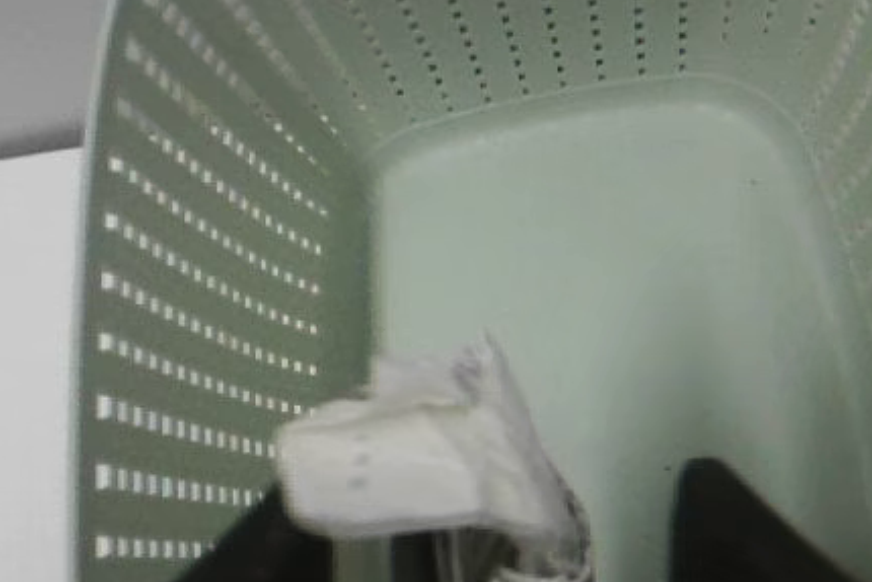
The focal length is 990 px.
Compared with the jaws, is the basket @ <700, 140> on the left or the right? Right.
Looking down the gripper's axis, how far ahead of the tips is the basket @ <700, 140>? 0.124 meters.
